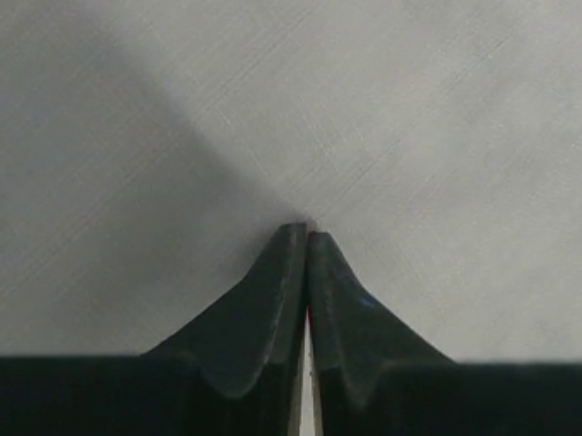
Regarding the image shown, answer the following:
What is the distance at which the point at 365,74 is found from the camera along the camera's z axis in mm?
151

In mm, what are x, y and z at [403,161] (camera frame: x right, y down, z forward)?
(27, -14, 160)

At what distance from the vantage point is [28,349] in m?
0.139

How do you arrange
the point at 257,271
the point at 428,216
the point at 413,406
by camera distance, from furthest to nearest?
the point at 428,216 → the point at 257,271 → the point at 413,406

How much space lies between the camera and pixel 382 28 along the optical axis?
15.0cm

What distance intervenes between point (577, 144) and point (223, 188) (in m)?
0.097

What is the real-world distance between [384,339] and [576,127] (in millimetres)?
116

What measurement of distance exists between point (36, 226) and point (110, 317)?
2.5 cm

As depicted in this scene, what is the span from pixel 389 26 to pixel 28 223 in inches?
3.48

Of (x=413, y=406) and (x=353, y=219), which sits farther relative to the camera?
(x=353, y=219)

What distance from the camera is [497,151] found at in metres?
0.168

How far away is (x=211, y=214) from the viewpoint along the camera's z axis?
0.482ft

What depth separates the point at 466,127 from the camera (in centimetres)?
16.3

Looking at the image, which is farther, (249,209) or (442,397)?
(249,209)

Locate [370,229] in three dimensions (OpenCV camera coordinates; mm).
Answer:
(19, 3, 161)

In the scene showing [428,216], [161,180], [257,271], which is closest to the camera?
[257,271]

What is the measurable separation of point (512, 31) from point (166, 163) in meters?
0.090

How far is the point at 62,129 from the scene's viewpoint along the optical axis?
0.133 m

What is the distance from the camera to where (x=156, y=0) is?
0.133m

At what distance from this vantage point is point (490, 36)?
160 millimetres

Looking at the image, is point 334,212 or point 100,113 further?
point 334,212

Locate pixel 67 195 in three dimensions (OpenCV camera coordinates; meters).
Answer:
(-0.045, -0.005, 0.136)

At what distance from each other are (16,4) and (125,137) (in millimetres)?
32
